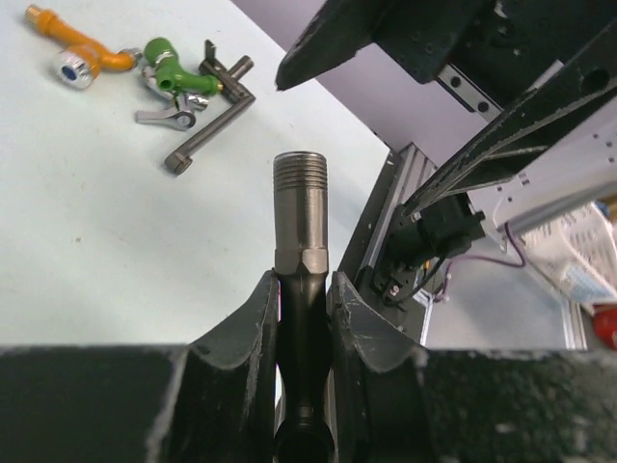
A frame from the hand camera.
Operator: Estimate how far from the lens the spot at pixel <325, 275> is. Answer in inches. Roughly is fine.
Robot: The camera is 5 in from the spot at pixel <325, 275>.
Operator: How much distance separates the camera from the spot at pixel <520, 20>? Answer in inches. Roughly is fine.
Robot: Its depth is about 7 in.
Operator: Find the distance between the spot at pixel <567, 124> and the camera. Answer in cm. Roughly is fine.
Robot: Depth: 16 cm.
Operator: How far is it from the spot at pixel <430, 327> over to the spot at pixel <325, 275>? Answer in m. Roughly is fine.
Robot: That's roughly 0.48 m.
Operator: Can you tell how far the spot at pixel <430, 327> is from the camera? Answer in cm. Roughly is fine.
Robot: Depth: 56 cm.
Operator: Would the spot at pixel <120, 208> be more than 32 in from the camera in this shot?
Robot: no
